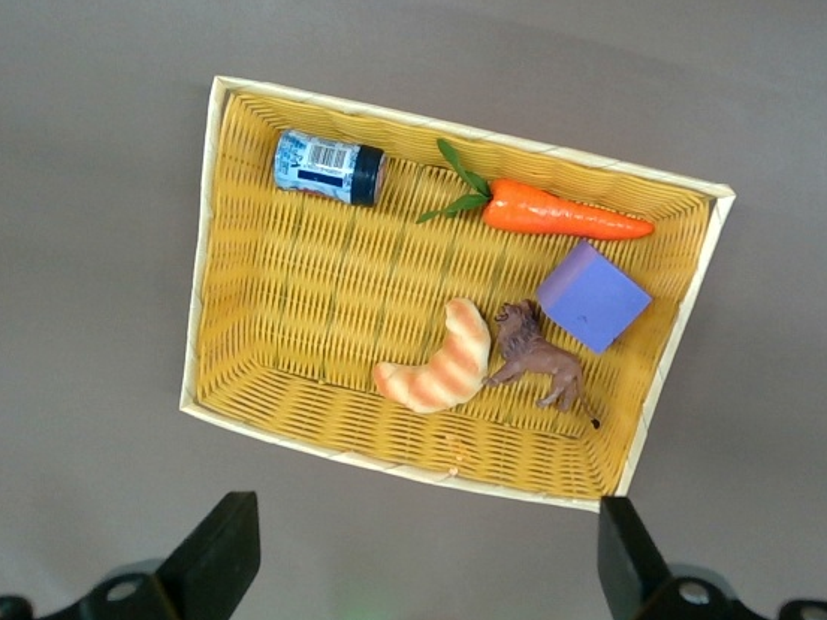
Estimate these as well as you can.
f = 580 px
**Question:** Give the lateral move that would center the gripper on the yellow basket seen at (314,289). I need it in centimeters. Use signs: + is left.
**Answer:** 12.7

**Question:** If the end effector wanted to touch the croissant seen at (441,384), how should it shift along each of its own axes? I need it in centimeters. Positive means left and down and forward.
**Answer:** 1.3, 5.4, 33.2

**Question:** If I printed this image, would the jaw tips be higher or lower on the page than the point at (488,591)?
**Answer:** higher

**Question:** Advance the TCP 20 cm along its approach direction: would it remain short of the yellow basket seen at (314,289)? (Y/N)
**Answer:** Y

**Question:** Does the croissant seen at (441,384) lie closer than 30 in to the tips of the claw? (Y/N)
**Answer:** Y

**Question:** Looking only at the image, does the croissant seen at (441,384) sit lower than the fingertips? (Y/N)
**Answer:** N

